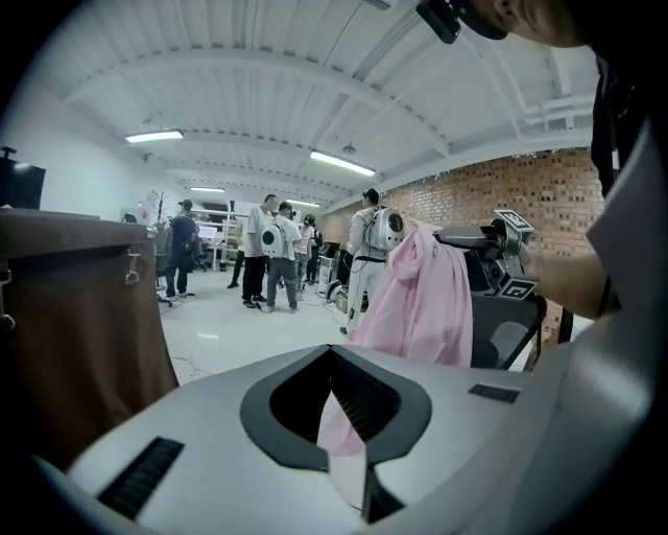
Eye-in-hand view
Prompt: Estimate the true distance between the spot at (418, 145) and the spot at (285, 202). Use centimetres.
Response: Roughly 240.6 centimetres

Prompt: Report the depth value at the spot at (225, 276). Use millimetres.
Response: Roughly 3709 millimetres

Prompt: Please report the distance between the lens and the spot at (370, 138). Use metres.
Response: Roughly 2.193 metres

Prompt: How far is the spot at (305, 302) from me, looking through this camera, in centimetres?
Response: Roughly 288.9 centimetres

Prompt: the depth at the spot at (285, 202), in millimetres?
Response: Roughly 2182 millimetres

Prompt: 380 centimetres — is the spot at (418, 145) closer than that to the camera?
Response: Yep

